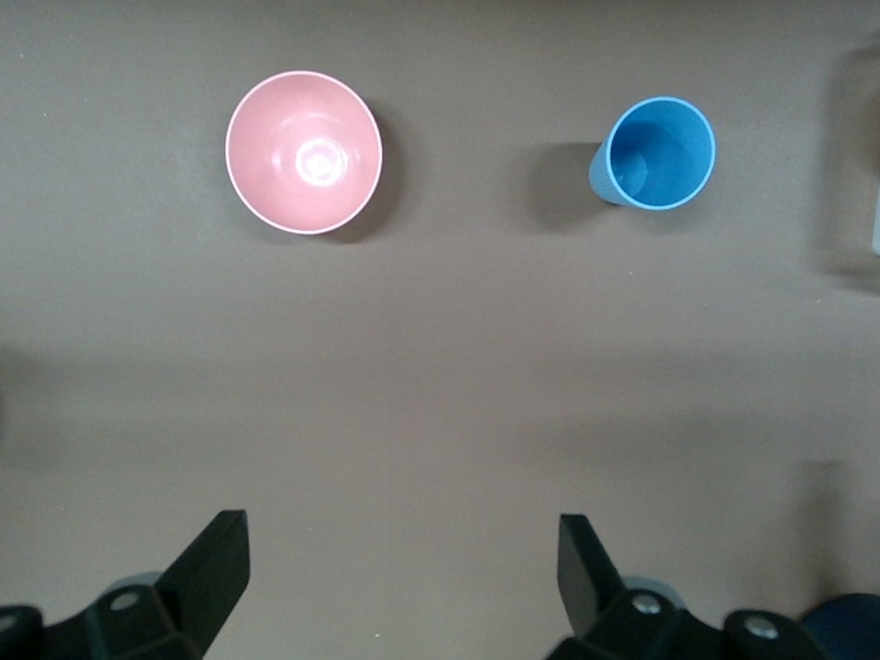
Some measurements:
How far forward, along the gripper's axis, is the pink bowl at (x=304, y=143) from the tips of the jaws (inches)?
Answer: 14.3 inches.
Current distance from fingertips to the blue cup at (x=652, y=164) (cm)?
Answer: 43.7 centimeters.
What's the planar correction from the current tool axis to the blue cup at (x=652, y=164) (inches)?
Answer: Right by 8.1 inches, then up by 6.9 inches.
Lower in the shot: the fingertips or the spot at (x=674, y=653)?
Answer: The spot at (x=674, y=653).
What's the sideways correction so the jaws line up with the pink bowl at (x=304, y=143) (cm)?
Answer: Left by 11.7 centimeters.
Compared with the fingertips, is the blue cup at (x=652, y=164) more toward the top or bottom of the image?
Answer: Top.
